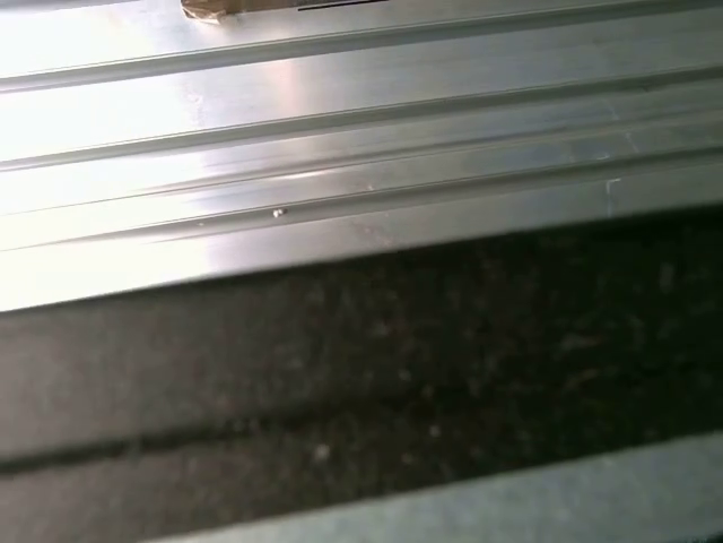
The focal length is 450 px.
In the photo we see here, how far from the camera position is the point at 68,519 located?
0.507ft

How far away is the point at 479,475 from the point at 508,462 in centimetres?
1.2

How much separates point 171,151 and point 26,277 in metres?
0.085

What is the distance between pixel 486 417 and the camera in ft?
0.543

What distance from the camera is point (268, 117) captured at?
209 millimetres

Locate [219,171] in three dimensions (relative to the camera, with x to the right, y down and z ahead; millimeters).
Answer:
(-66, -49, 207)

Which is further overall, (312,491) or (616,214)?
(616,214)

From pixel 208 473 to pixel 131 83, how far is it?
177 millimetres

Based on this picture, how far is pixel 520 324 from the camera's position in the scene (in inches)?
6.80

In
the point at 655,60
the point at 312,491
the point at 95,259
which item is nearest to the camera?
the point at 312,491

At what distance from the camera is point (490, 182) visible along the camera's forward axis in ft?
0.692

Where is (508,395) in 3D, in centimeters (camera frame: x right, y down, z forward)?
(5.5, 4.5, 16.8)

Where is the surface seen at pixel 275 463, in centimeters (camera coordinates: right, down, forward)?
(-3.1, 6.7, 15.9)

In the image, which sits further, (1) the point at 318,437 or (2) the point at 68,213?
(2) the point at 68,213

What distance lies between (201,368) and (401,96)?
5.96 inches

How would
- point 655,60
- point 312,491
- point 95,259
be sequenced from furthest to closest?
point 655,60, point 95,259, point 312,491

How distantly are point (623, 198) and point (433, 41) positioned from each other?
0.119 meters

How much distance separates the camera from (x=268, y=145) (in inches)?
8.22

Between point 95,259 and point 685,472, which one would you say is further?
point 95,259

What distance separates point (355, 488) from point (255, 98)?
0.174m

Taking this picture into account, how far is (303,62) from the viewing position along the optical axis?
8.36 inches

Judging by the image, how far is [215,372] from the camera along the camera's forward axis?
16.5cm

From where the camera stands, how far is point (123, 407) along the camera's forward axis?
6.34 inches
